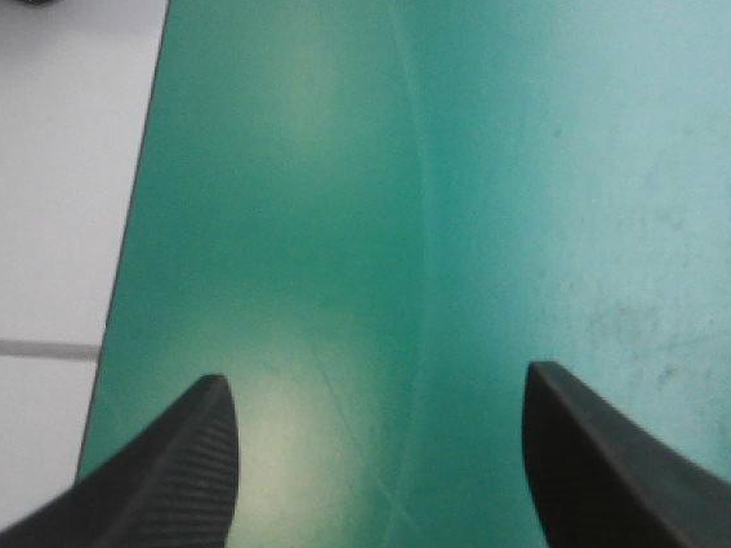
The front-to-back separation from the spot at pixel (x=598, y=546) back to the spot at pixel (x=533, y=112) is 27.9 centimeters.
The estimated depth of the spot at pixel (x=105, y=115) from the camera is 42.6 centimeters.
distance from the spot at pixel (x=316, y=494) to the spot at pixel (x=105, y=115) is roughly 27.9 centimeters
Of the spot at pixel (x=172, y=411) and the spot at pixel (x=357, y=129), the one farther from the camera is the spot at pixel (x=357, y=129).
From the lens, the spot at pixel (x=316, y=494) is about 35.6 centimeters away.
